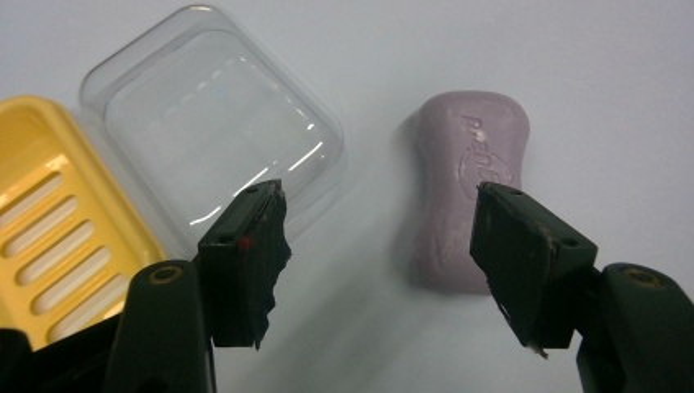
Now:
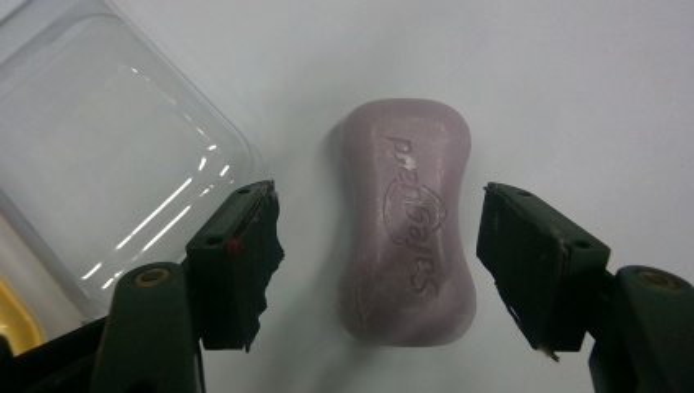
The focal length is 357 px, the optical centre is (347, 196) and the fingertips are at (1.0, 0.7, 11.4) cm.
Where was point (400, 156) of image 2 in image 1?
[472, 130]
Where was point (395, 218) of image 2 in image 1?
[470, 179]
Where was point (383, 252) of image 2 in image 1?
[460, 206]
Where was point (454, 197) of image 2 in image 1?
[518, 166]
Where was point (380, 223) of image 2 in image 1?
[456, 183]
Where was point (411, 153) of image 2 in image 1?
[482, 128]
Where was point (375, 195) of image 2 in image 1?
[451, 160]
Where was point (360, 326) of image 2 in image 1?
[439, 270]
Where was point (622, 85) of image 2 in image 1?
[662, 90]
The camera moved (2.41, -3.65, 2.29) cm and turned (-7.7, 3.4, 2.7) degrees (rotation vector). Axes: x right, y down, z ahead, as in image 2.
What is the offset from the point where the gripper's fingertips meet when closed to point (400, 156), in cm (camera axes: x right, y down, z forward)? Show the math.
Same point in image 1: (472, 130)
Lens distortion: small
With the camera's turn undone = (472, 130) rotated by (7.7, -3.4, -2.7) degrees = (448, 75)
Shift in y = 75 - 156 = -81 px
Pixels from centre = 75 - 196 = -121 px
Depth = (focal length * move down - pixels from centre * move ahead) / shift = (357 * (-3.65) - (-121) * 2.29) / (-81) = (-1303.05 - (-277.09)) / (-81) = -1025.96 / (-81) = 12.7 cm
Right of the camera = (x - centre x) * depth / focal length = (400 - 347) * 12.7 / 357 = 1.9 cm
Down from the camera = (y - centre y) * depth / focal length = (156 - 196) * 12.7 / 357 = -1.4 cm
Offset = (right, down, depth) - fingertips = (1.9, -1.4, 12.7) - (1.0, 0.7, 11.4) = (0.9, -2.1, 1.3) cm
Between the fingers? no
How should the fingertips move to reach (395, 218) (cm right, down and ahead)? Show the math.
Same point in image 1: (470, 179)
Lens distortion: small
With the camera's turn undone = (470, 179) rotated by (7.7, -3.4, -2.7) degrees = (446, 126)
Shift in y = 126 - 218 = -92 px
Pixels from centre = 126 - 196 = -70 px
Depth = (focal length * move down - pixels from centre * move ahead) / shift = (357 * (-3.65) - (-70) * 2.29) / (-92) = (-1303.05 - (-160.3)) / (-92) = -1142.75 / (-92) = 12.4 cm
Right of the camera = (x - centre x) * depth / focal length = (395 - 347) * 12.4 / 357 = 1.7 cm
Down from the camera = (y - centre y) * depth / focal length = (218 - 196) * 12.4 / 357 = 0.8 cm
Offset = (right, down, depth) - fingertips = (1.7, 0.8, 12.4) - (1.0, 0.7, 11.4) = (0.7, 0.1, 1.0) cm
Between the fingers? maybe
